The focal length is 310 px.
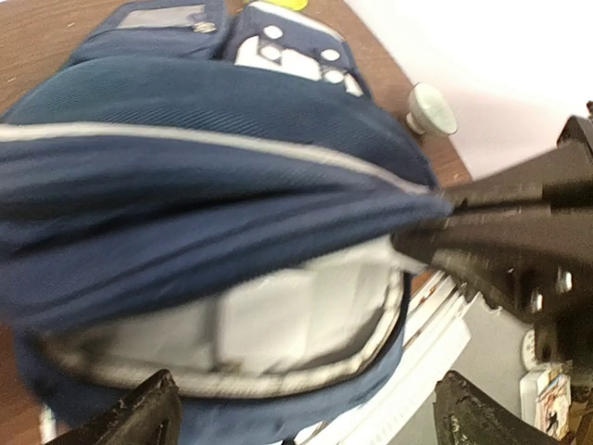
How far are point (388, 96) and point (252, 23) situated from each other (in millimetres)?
378

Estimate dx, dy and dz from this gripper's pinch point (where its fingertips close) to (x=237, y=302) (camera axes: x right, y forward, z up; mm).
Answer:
(-36, 63, 16)

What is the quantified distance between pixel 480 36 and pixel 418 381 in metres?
0.653

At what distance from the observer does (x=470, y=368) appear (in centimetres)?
42.1

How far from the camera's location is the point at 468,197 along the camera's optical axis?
0.319 feet

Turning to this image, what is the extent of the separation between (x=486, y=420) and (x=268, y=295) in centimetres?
12.1

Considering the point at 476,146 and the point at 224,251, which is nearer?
the point at 224,251

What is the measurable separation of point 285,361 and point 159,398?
9.7cm

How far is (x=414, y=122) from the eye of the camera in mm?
525

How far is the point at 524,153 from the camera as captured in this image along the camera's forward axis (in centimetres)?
52.7

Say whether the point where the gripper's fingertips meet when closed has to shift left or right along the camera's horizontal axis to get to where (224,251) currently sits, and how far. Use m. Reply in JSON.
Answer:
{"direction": "left", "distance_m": 0.021}

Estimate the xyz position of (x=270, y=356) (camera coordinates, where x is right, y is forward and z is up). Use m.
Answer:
(-0.019, 0.165, -0.070)

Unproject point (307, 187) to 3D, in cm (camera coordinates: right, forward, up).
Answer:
(0.1, 9.1, 1.3)

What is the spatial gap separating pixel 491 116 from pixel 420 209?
2.055 ft

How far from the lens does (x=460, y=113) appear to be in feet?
1.981

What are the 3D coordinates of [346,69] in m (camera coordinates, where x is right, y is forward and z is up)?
(0.038, 0.255, 0.146)

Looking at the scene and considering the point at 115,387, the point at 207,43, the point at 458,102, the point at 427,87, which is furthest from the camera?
the point at 458,102

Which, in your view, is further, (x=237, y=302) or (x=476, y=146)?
(x=476, y=146)

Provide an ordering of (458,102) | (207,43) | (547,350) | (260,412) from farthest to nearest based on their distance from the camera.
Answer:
(458,102) → (207,43) → (260,412) → (547,350)

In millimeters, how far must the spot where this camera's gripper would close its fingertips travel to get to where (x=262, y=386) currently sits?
82

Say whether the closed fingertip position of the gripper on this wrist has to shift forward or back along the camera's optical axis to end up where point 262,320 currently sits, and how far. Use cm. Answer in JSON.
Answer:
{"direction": "forward", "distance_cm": 6.8}

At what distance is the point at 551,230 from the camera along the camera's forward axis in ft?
0.242

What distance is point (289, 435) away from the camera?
173mm

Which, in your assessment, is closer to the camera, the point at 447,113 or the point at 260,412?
the point at 260,412

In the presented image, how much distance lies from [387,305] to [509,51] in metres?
0.609

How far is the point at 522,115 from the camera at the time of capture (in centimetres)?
49.9

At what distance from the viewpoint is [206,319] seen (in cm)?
15.4
